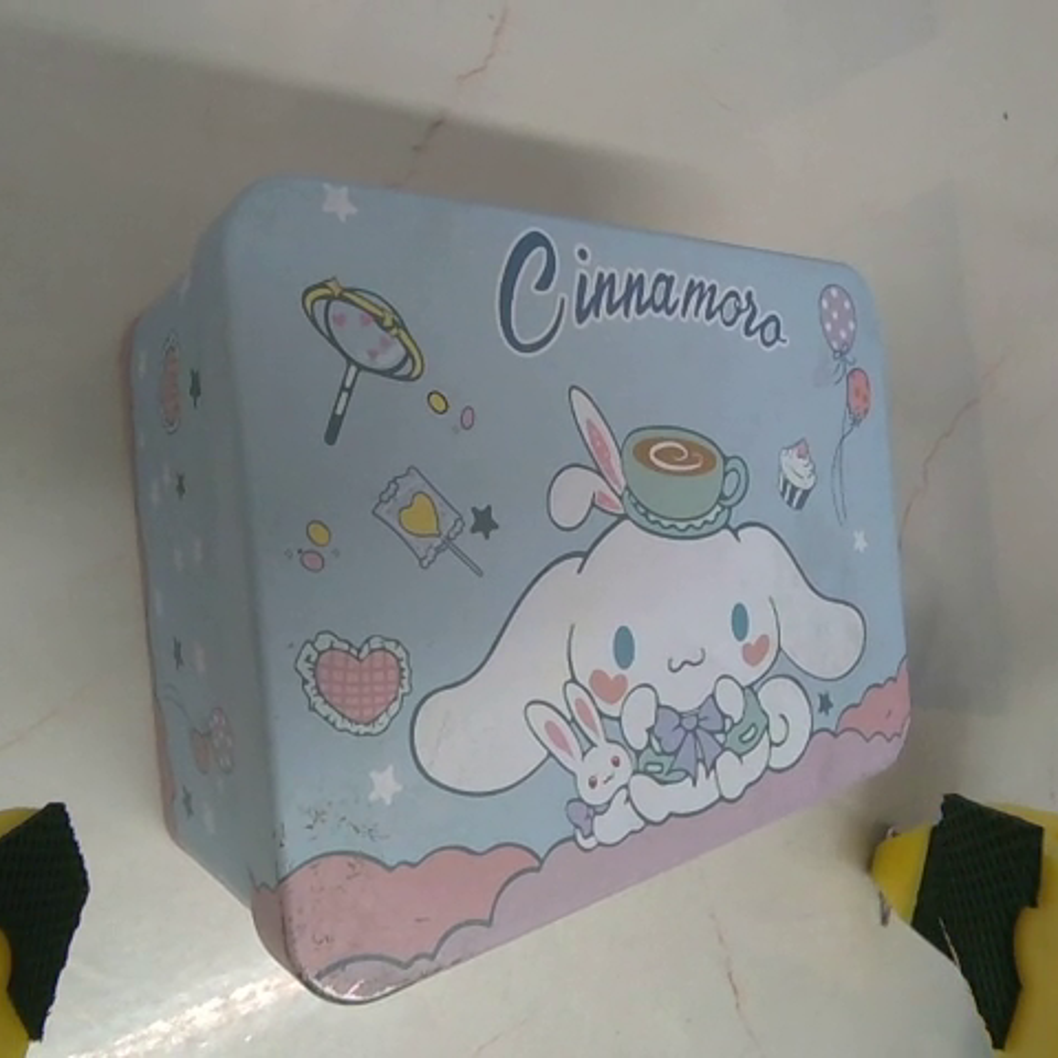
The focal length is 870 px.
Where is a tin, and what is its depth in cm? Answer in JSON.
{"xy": [510, 574], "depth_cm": 14.8}
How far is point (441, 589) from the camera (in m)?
0.140
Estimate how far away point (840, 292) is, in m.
0.208
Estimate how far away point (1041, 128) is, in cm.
45.6
